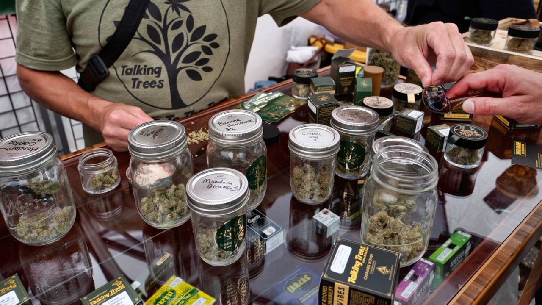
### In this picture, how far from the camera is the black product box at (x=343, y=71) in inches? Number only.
37.7

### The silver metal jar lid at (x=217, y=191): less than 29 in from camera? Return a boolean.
True

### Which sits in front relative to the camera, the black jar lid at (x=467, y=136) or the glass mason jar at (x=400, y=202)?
glass mason jar

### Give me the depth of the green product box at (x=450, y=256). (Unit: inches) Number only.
23.4

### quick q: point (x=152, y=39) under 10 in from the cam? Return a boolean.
False

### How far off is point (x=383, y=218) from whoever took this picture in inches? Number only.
22.3

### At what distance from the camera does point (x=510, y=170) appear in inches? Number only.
29.4

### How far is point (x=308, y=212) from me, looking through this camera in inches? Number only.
26.0

